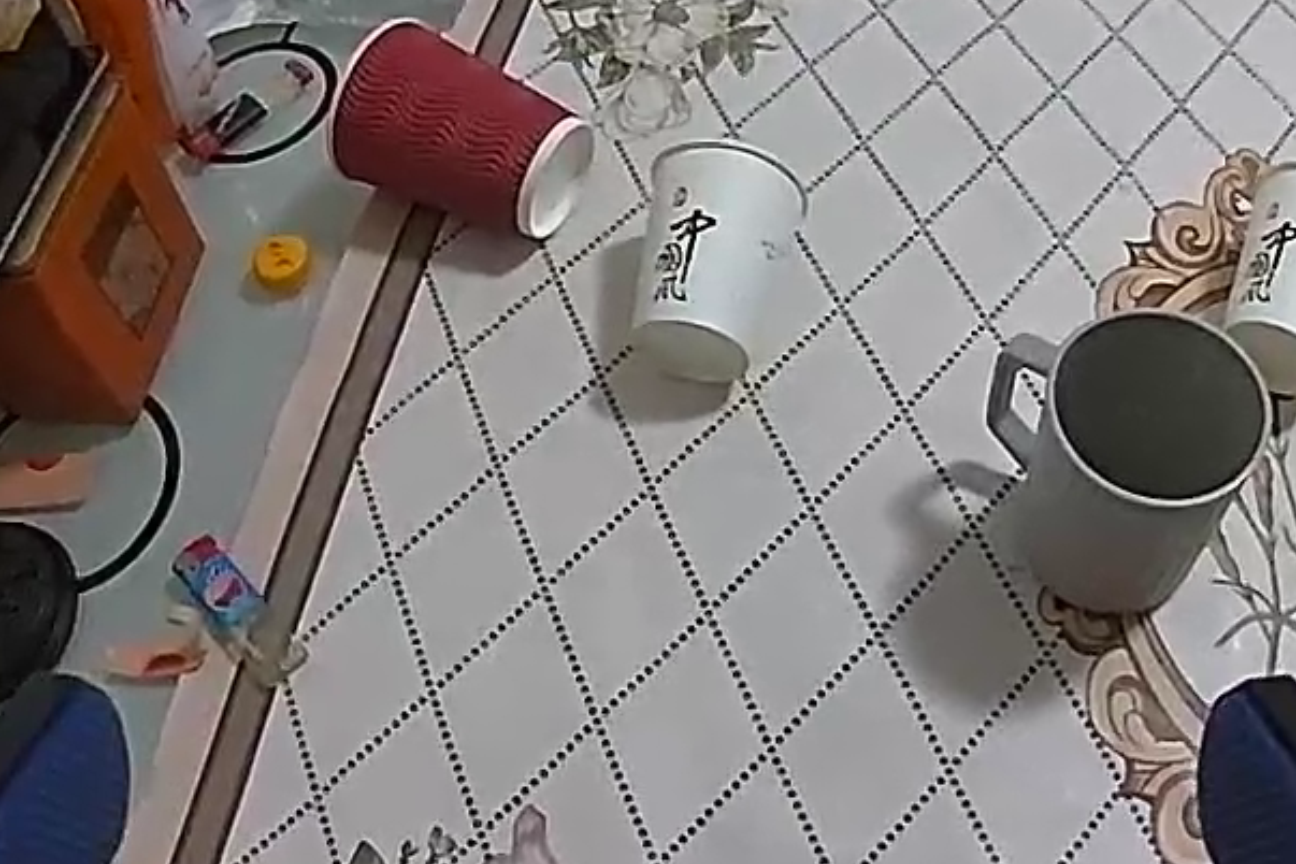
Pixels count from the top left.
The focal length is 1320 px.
The red cup at 433,127 doesn't move. Which way, right or left, does the white printed cup at 721,233 need to travel in the image to reach it?
left

The gripper's maximum opening is 10 cm. Is the white printed cup at 721,233 too wide to go between the fingers? Return a boolean.
false

With fingers that open to 20 cm, is the red cup at 433,127 too wide for the gripper to close around it? Return a boolean.
false

